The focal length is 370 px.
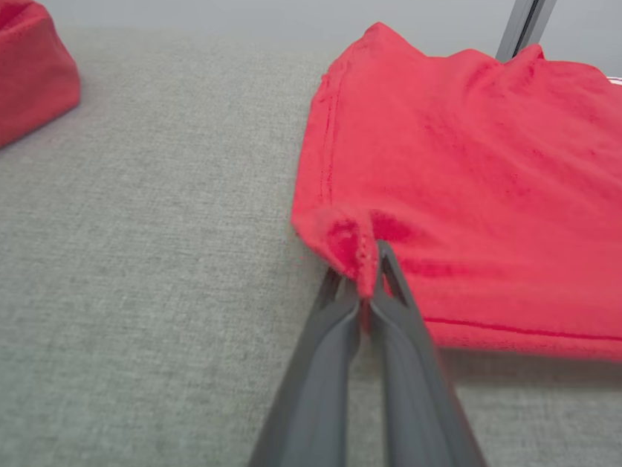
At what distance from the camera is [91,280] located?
0.150 meters

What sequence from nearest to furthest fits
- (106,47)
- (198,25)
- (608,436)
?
(608,436) → (106,47) → (198,25)

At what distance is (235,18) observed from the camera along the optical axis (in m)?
0.647

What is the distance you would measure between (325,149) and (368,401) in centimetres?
12.9

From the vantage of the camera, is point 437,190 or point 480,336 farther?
point 437,190

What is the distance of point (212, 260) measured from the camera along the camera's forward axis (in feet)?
0.507

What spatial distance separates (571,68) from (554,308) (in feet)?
0.881

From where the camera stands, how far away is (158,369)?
0.127 metres

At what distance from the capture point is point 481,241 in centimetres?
15.3

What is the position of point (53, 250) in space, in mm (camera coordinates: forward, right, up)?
(160, -102, -7)

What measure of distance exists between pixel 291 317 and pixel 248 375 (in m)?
0.024

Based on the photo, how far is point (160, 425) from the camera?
11.6 cm

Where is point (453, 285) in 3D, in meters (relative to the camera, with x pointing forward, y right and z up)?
(0.134, 0.055, -0.020)

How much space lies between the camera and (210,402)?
11.9 centimetres

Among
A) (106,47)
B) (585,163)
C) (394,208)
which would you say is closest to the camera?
(394,208)

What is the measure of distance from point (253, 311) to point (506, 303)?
93mm

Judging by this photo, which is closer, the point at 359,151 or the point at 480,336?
the point at 480,336

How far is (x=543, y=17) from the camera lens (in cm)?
54.4

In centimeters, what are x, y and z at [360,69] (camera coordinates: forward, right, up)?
(25.6, 3.5, 11.8)

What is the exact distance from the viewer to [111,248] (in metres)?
0.160

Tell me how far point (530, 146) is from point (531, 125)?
3.2 centimetres

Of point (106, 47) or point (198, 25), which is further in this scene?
point (198, 25)

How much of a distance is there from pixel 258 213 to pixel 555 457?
146mm
